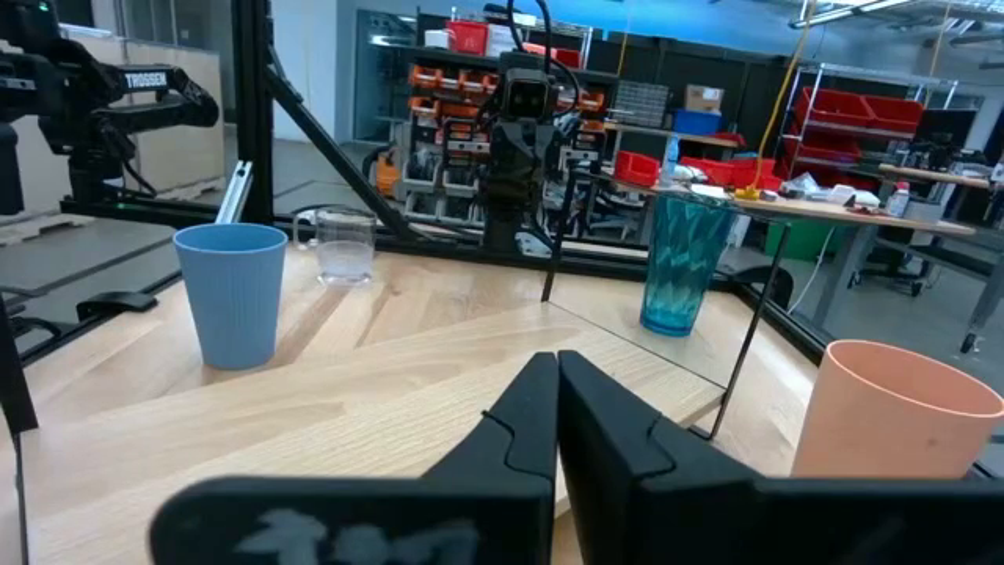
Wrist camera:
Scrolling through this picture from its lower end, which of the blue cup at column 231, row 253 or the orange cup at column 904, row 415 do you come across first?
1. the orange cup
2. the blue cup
1.
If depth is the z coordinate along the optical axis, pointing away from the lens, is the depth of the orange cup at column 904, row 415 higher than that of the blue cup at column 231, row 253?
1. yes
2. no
2.
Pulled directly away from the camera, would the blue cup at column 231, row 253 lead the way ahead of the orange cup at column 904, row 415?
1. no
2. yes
2.
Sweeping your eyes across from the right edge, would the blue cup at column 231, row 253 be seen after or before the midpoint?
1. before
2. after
2.
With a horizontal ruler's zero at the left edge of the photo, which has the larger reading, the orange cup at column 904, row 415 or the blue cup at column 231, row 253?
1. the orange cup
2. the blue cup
1.
